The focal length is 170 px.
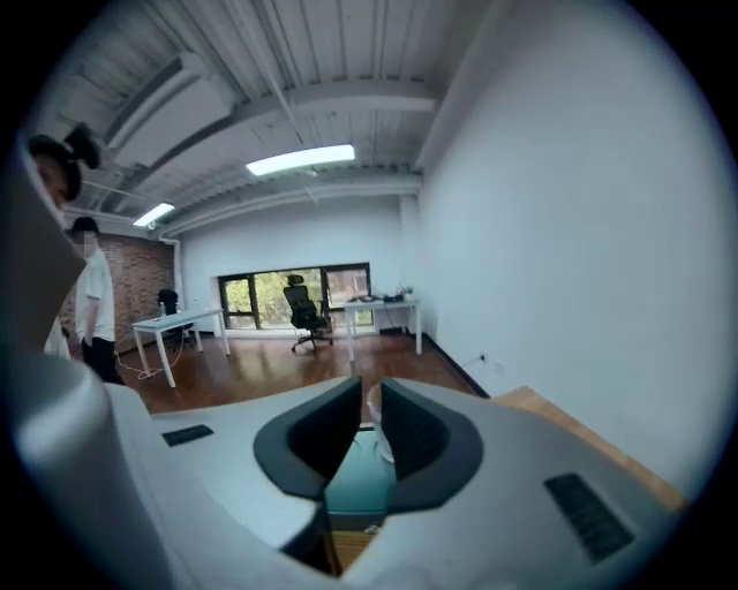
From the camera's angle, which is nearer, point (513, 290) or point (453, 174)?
point (513, 290)

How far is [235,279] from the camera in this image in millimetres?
3250

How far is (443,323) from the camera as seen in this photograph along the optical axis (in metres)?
2.070

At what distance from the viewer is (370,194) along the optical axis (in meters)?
2.451

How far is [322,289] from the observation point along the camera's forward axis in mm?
3315

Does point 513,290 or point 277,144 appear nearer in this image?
point 513,290

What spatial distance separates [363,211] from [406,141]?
1.381 m

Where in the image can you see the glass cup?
(378, 424)

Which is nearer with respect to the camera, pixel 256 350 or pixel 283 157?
pixel 283 157

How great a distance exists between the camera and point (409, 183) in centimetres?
222.5

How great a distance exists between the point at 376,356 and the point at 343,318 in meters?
1.328

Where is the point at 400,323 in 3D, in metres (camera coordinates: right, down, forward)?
(0.530, 0.584, 3.184)

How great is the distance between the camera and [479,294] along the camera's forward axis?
1.341m

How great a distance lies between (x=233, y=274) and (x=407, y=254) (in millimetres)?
3620

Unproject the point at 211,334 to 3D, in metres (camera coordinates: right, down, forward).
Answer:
(-3.754, 1.004, 3.159)

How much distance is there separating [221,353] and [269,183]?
2.971m

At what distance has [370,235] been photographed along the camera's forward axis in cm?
308.9

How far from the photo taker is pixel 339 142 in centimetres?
193.4
